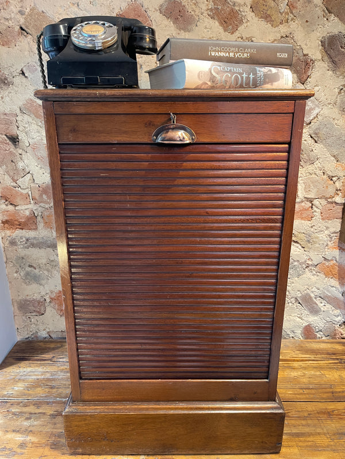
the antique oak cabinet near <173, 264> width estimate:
46 cm.
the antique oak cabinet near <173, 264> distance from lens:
93 cm.
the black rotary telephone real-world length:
22 cm.
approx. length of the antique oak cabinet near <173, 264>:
74 cm.
